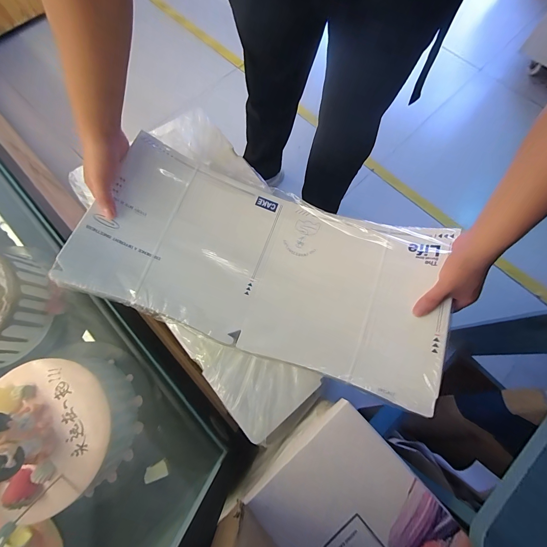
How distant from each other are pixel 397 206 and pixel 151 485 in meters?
1.061

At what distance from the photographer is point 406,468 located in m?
0.282

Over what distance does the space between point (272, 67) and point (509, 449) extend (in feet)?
2.901

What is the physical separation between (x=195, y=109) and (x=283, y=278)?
4.552ft

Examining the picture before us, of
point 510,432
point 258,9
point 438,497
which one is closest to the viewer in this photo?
point 438,497

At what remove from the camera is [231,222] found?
1.522ft

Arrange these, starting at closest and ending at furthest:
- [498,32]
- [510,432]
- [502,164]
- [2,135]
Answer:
[510,432], [2,135], [502,164], [498,32]

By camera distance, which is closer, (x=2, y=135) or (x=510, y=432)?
(x=510, y=432)

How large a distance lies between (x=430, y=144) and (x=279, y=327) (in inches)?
55.24

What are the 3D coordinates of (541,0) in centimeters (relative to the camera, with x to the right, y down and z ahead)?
(137.2, -140.0, 140.5)

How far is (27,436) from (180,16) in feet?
5.785

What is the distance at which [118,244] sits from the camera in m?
0.403

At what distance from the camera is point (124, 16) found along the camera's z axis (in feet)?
1.034

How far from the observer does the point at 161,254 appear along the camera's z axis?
0.422 m

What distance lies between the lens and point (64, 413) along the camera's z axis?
1.211 ft

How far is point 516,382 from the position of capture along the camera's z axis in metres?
0.523

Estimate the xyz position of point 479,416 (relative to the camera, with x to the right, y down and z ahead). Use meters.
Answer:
(0.440, 0.307, 0.587)

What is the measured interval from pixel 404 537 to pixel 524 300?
0.983m

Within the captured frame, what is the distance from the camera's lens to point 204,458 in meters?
0.421

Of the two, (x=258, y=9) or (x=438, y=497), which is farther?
(x=258, y=9)

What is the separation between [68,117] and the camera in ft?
5.002

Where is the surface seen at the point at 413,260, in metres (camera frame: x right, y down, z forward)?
(0.211, -0.020, 0.414)
